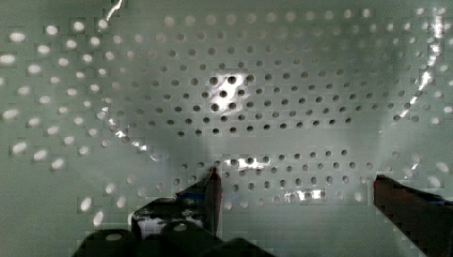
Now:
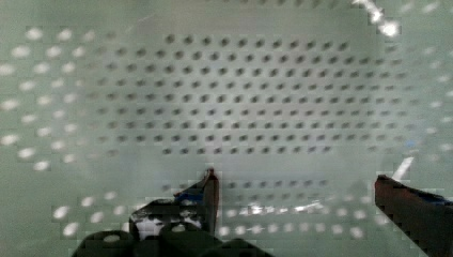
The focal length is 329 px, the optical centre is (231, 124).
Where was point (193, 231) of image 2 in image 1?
on the gripper
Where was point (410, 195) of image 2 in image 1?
on the gripper
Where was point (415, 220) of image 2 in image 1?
on the gripper
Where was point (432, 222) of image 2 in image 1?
on the gripper
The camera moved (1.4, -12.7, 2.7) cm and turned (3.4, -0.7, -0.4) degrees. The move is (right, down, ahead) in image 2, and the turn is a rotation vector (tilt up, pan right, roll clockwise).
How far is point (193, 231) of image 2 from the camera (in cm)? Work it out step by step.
Same point in image 1: it moves with the camera, so can't triangulate
Depth ~ 10.1 cm
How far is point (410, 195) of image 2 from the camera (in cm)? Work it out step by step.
Same point in image 1: it moves with the camera, so can't triangulate
Depth ~ 14.1 cm
